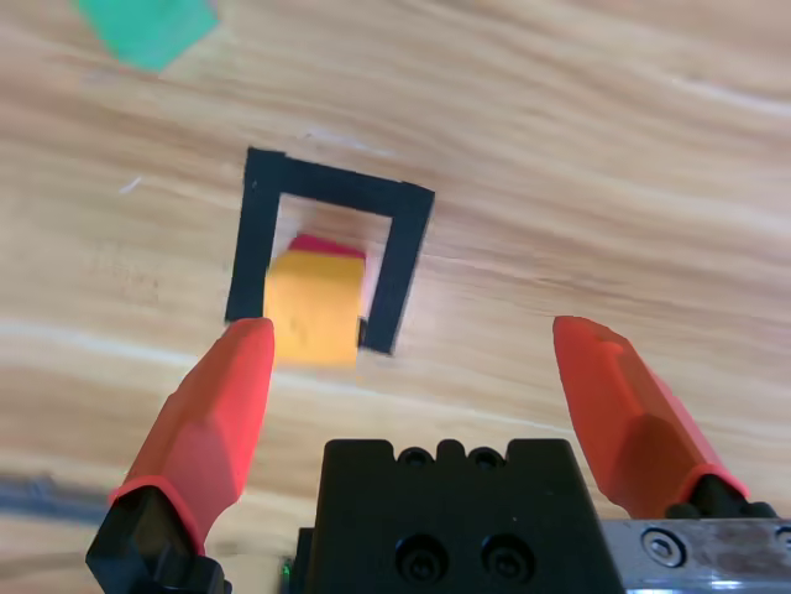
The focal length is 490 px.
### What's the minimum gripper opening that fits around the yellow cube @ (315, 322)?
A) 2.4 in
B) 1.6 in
B

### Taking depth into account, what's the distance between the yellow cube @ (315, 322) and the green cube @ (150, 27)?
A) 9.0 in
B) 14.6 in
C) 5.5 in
C

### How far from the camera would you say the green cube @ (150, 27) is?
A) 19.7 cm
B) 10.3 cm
A

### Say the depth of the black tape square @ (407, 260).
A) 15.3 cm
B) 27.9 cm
B

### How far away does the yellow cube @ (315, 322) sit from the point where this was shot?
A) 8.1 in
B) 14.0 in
A

